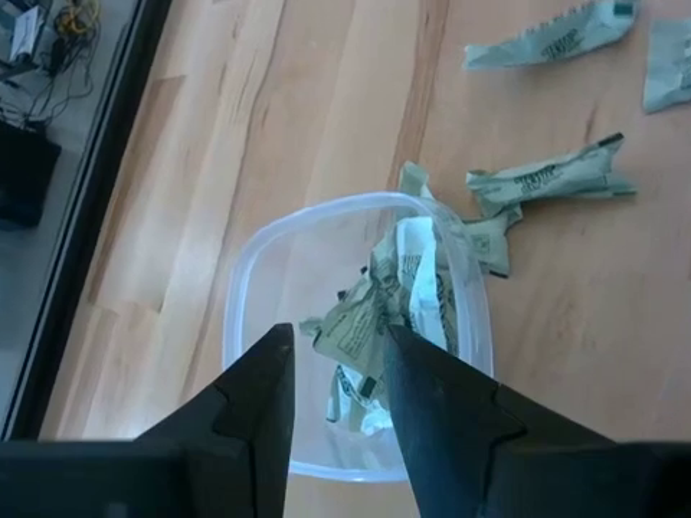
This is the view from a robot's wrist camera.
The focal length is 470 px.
<question>Robot, how far forward along the gripper's axis is the green packet at (596,23) from your fingertips in mm? Reply in plain English.</question>
<answer>85 millimeters along the approach axis.</answer>
<question>My fingers vs the green packet at (596,23): how far apart, left to right in mm? Reply in plain English.</question>
<answer>95 millimeters right or so.</answer>
<question>Which way, up or down in the wrist camera picture, should the jaws move so they point straight at the green packet at (596,23)? Reply in plain English.</question>
<answer>In the picture, up.</answer>
